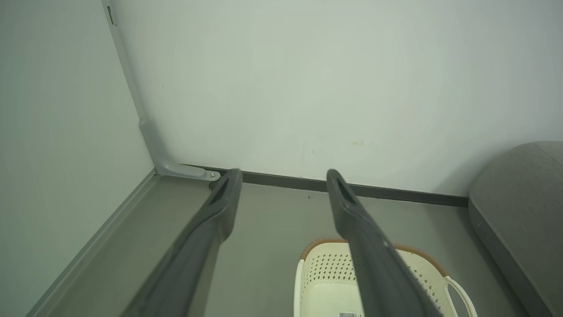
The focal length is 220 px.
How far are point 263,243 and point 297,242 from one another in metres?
0.094

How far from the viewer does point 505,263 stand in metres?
0.499

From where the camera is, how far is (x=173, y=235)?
57.6 centimetres

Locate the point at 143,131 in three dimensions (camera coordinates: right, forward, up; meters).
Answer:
(-0.397, 0.593, 0.107)

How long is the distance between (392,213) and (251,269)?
1.570 feet

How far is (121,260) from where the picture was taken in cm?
51.2

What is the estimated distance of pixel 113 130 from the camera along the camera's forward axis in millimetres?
499

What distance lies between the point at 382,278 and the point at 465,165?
2.542ft

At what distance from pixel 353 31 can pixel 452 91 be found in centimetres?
29.0

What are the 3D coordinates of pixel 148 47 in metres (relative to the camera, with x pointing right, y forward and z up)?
(-0.331, 0.507, 0.301)

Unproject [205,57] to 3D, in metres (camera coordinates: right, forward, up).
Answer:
(-0.190, 0.514, 0.273)

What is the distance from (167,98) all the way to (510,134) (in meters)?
0.961

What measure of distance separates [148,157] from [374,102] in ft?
2.202

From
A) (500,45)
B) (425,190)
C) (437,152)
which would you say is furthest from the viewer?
(425,190)

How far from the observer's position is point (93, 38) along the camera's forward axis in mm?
415

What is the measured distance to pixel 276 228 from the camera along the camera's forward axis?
2.037 feet

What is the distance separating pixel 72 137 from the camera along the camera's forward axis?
402 mm

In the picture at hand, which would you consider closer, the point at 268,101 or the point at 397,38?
the point at 397,38

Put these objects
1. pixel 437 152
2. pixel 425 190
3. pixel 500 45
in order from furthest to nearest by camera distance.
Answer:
1. pixel 425 190
2. pixel 437 152
3. pixel 500 45

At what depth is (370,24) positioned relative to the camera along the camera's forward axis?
443mm

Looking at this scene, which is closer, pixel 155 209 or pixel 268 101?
pixel 268 101

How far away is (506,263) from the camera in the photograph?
0.498m
